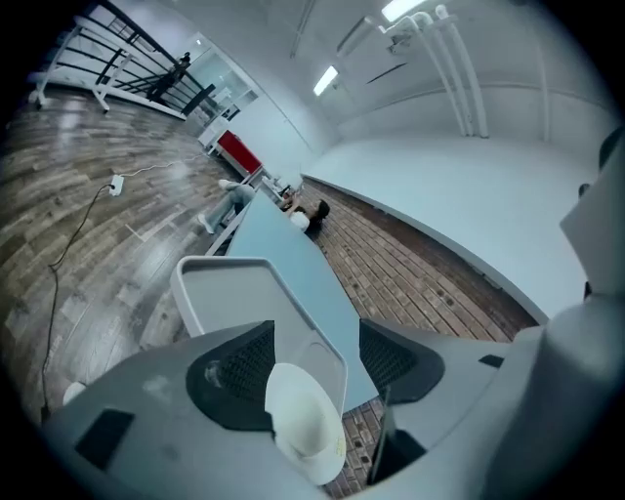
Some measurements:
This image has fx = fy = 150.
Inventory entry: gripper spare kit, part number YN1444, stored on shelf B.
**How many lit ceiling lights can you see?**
You can see two lit ceiling lights.

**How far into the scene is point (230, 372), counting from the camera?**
47 millimeters.

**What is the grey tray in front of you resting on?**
The light blue table

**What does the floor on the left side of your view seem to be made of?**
Wood or wood-look planks

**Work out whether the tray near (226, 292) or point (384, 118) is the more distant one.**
Point (384, 118).

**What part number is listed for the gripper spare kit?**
The part number listed is YN1444.

